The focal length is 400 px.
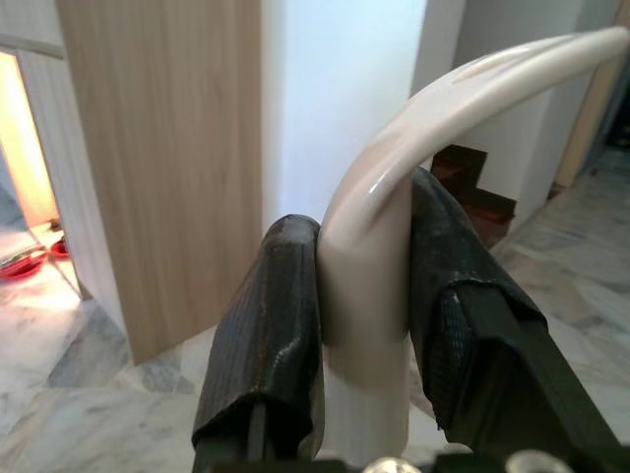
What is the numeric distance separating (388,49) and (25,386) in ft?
3.901

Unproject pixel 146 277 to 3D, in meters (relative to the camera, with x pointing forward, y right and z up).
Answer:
(0.996, -0.431, -0.121)

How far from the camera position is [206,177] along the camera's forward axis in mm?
1019

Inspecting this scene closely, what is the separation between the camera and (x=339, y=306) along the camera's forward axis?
77 millimetres

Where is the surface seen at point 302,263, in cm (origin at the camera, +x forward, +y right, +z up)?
(6.9, -0.2, -0.6)

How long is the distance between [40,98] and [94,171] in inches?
11.35

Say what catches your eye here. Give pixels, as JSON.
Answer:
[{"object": "dustpan handle", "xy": [433, 109]}]

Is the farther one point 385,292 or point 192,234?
point 192,234

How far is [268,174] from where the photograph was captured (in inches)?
44.70

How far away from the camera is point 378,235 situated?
2.71 inches

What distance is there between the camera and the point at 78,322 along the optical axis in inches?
47.50

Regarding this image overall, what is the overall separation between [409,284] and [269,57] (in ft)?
3.381

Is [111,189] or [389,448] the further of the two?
[111,189]

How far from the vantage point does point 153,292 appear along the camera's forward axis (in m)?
1.027

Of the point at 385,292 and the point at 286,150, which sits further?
the point at 286,150

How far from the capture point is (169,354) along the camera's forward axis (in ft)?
3.665

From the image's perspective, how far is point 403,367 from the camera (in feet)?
0.291

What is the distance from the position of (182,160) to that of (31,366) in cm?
70.2
